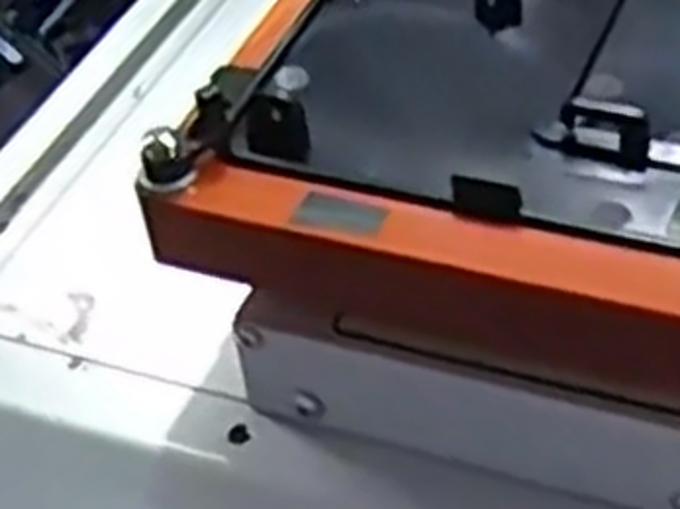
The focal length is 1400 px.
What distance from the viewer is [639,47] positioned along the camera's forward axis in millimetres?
320

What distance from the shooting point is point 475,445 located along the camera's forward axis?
0.31m

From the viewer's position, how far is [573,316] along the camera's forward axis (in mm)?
281

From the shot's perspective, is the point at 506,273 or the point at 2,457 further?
the point at 2,457

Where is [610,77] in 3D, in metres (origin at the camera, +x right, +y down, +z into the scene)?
(0.061, -0.040, 0.313)

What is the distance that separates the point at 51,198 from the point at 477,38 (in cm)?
13.8

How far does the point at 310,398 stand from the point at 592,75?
0.321ft

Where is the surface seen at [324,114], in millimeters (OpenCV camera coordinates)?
(-3, -31, 305)

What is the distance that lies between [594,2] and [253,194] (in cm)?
9.8

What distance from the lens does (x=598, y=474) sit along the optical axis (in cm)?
29.9

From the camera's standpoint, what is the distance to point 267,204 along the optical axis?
292 millimetres

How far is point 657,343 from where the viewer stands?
0.28m

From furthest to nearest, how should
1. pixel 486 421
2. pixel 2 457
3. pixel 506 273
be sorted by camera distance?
1. pixel 2 457
2. pixel 486 421
3. pixel 506 273

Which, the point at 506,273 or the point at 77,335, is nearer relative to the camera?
the point at 506,273

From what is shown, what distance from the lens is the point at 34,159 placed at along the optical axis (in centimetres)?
42.2

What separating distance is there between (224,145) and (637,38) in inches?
3.94

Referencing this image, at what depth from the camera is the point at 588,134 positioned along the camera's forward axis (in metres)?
0.29

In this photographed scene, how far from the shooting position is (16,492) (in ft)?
1.12

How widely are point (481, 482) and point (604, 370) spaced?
0.04 metres

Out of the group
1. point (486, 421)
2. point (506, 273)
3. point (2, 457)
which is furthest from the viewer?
point (2, 457)

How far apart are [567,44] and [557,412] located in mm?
86

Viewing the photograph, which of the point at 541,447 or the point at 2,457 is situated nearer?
the point at 541,447

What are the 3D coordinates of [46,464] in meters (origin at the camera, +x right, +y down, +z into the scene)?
(-0.070, 0.050, 0.340)
